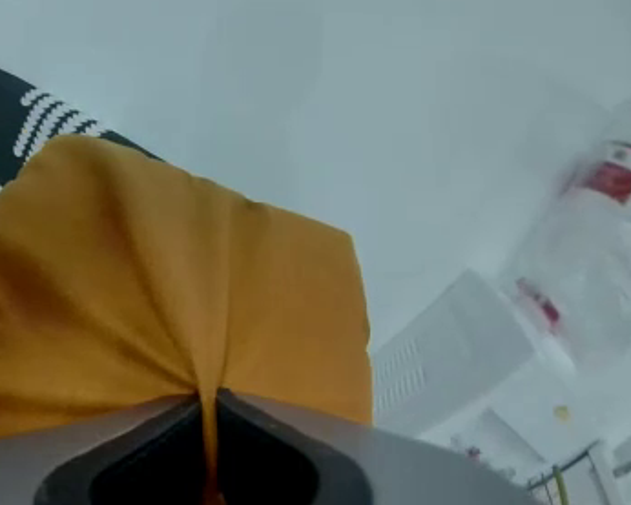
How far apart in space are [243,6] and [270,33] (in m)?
0.079

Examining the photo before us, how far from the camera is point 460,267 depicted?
55.9 centimetres

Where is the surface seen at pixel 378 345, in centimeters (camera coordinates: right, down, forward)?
(14.9, 20.7, 63.2)

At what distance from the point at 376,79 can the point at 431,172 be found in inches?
7.29

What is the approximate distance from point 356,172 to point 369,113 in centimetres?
10.4

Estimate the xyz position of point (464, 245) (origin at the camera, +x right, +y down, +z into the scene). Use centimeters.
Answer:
(29.0, -1.4, 54.4)

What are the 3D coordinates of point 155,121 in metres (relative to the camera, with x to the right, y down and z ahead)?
(-0.315, -0.286, 0.475)

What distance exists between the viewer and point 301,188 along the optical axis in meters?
0.523

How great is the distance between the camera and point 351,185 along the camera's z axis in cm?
51.8

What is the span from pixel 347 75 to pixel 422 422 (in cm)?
56.5

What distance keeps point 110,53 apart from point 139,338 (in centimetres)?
68.2

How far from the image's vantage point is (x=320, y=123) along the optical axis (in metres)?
0.481

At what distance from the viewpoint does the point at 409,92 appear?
18.02 inches

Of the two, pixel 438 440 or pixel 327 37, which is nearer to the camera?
pixel 438 440

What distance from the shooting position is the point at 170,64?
0.435m

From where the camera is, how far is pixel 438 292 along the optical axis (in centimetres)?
58.1

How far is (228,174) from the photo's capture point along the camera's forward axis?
1.688ft

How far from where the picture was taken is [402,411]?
17.45 inches

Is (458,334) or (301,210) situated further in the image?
(301,210)

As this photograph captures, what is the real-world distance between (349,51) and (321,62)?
0.167ft

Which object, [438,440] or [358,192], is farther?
[358,192]
